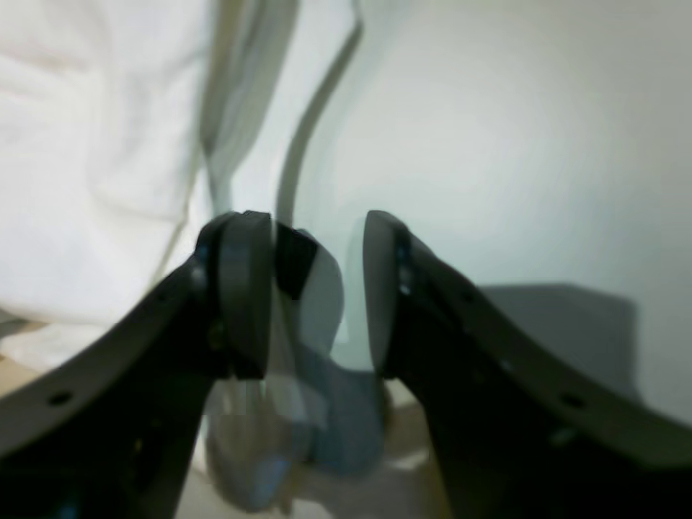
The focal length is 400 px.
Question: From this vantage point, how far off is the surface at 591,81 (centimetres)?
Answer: 11cm

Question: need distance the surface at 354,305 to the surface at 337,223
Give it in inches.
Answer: 1in

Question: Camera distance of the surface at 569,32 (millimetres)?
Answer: 112mm

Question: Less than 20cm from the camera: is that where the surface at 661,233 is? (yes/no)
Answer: Yes

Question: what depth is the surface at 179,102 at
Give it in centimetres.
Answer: 12cm

